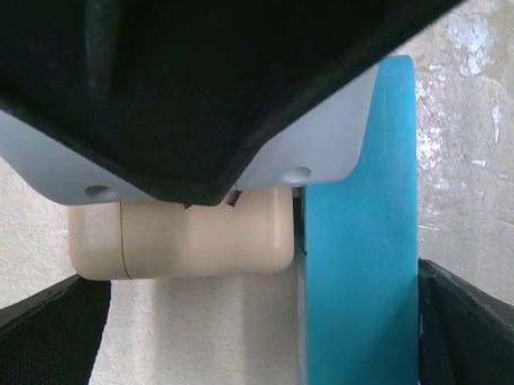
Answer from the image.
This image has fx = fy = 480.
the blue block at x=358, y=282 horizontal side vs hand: right
